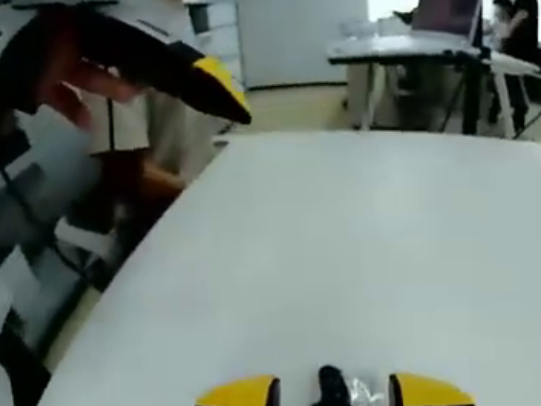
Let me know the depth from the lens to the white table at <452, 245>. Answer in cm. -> 20.2
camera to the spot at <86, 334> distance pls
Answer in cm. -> 18.5
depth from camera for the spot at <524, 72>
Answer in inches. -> 51.5
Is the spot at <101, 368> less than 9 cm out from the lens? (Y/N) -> N
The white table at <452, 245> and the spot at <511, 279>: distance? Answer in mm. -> 50
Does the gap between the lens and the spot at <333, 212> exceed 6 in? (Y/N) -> Y
